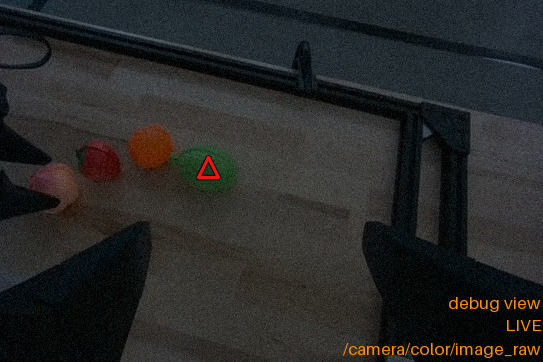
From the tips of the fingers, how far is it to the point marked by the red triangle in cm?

About 25.6 centimetres

